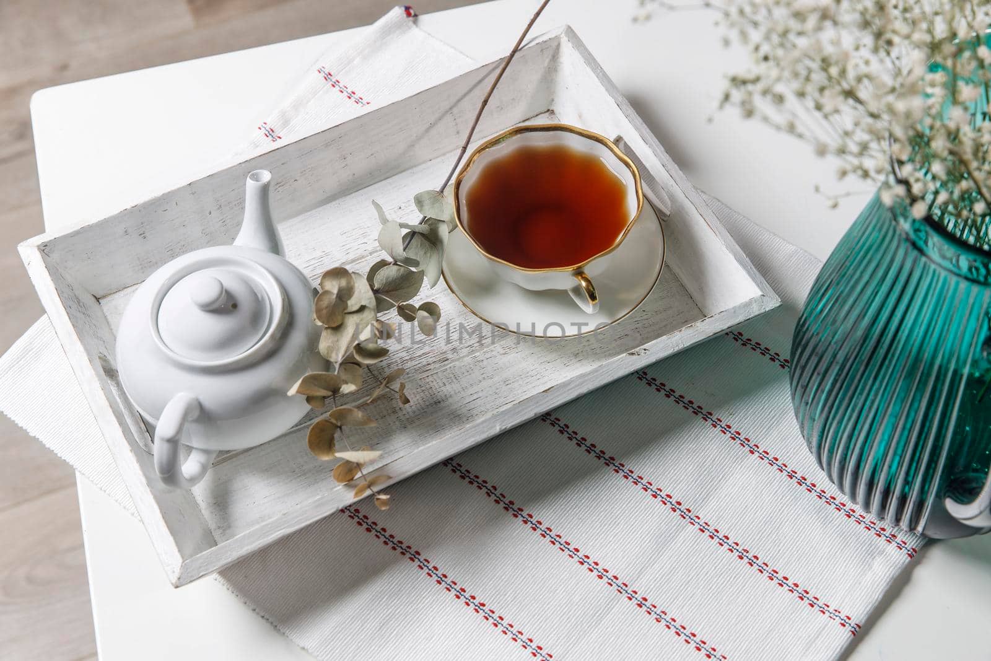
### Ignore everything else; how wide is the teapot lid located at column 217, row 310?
about 0.082 meters

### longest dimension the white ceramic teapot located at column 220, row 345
about 0.199 meters

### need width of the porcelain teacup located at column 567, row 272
about 0.124 meters

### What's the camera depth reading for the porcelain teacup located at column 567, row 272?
about 0.854 meters

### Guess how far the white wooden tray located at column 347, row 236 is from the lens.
about 0.949 meters

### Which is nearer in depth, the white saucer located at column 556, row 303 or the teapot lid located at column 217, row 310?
the teapot lid

